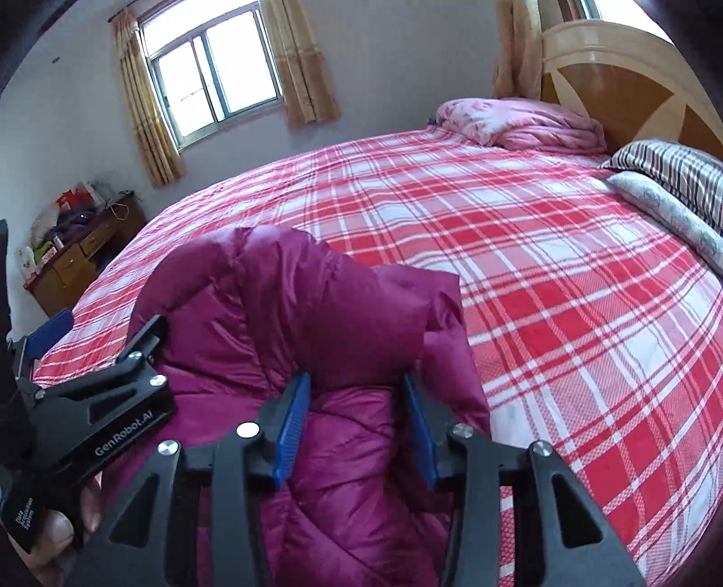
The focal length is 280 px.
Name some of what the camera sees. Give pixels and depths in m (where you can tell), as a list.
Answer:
- grey patterned pillow (664, 212)
- red-and-white plaid bedsheet (542, 280): 0.232 m
- wooden headboard (623, 86)
- crumpled pink quilt (524, 122): 0.566 m
- striped pillow (673, 167)

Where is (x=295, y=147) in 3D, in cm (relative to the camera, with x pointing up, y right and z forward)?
(120.8, -43.8, 180.5)

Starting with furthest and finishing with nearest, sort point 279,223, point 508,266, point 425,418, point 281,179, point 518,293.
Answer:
point 281,179 → point 279,223 → point 508,266 → point 518,293 → point 425,418

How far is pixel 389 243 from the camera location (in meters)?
0.341

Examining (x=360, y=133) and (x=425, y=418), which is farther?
(x=360, y=133)

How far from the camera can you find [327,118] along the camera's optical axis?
5.274ft

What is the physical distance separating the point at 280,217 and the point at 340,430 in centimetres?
46.6

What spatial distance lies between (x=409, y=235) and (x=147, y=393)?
327mm

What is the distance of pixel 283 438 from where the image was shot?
0.247ft

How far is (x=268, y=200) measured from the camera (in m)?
0.620

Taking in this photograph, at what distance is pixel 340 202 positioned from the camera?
0.480 meters

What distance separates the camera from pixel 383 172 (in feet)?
1.913

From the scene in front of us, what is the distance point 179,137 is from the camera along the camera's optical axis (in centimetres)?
165.2

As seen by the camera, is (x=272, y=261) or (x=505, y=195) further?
(x=505, y=195)

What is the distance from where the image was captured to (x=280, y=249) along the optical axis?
0.418ft

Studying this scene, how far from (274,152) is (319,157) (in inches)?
46.52

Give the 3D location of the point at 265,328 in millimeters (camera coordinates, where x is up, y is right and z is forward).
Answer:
(-10, -41, 124)

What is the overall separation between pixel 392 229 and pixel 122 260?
916 millimetres
